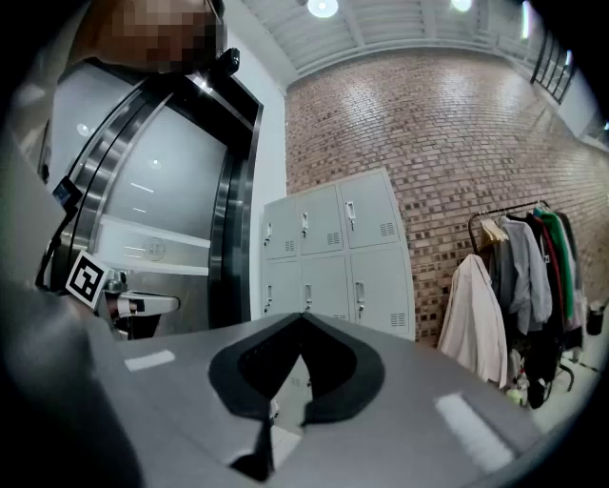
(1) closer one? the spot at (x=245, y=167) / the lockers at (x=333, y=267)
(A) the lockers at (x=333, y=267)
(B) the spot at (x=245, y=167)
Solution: A
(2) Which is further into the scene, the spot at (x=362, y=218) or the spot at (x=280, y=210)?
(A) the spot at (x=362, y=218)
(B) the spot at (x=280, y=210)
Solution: B
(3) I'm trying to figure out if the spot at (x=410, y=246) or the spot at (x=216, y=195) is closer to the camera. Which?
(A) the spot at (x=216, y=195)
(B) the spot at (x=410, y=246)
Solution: B
